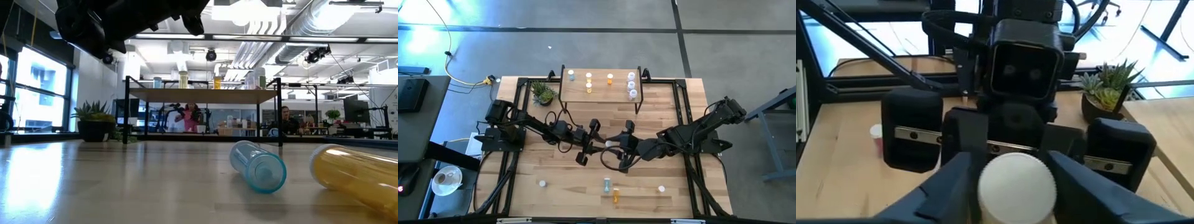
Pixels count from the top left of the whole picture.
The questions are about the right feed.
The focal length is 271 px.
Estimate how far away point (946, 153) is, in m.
0.19
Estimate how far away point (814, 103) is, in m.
0.55
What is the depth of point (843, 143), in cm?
50.2
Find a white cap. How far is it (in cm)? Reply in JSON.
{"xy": [1016, 184], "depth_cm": 8.8}
